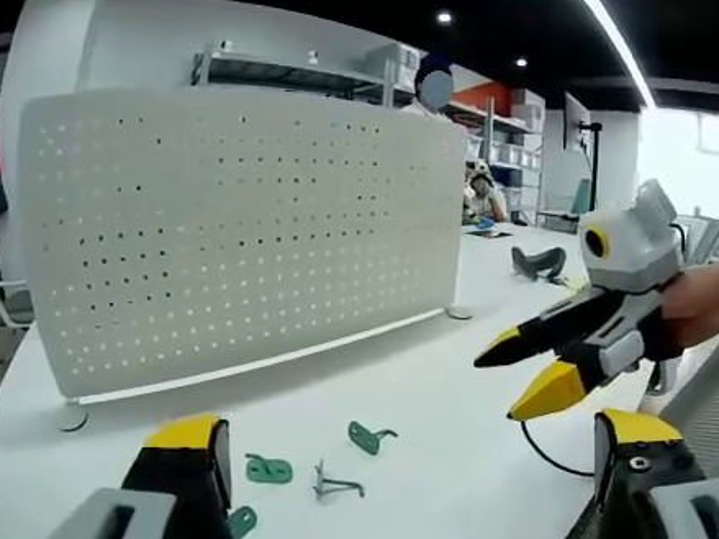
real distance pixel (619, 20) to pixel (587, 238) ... 154.3in
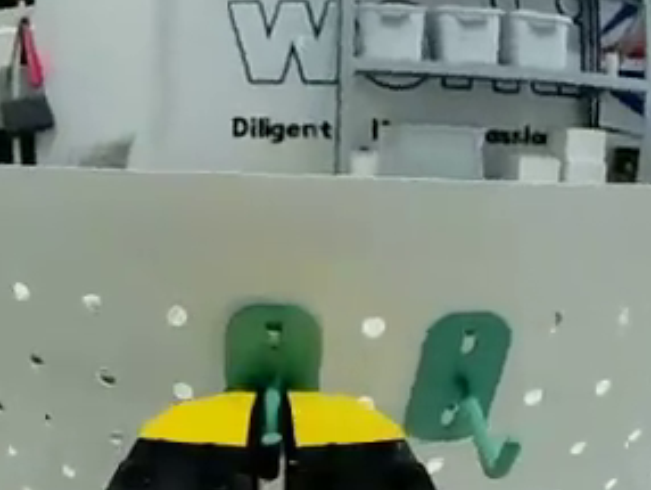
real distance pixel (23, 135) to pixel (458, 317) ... 104.1in
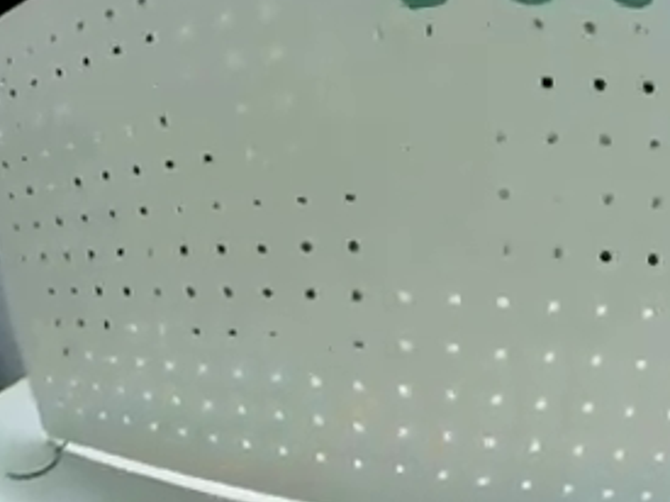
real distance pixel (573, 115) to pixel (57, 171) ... 12.4in
